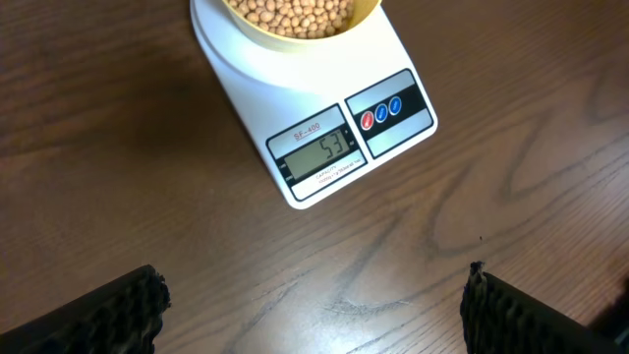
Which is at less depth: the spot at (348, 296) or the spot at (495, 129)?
The nearer to the camera, of the spot at (348, 296) and the spot at (495, 129), is the spot at (348, 296).
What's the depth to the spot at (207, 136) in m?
The spot at (207, 136) lies at roughly 0.255 m from the camera.
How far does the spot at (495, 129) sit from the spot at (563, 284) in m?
The spot at (563, 284) and the spot at (495, 129) are 0.166 m apart.
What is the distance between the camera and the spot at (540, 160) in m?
Measured from the camera, the spot at (540, 160) is 0.317 m away.
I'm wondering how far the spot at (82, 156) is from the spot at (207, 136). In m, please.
Measured in 3D, the distance from the spot at (207, 136) to the spot at (82, 156) is 0.092 m.
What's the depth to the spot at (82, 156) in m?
The camera is separated from the spot at (82, 156) by 0.236 m.
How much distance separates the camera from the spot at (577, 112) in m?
The spot at (577, 112) lies at roughly 0.333 m from the camera.
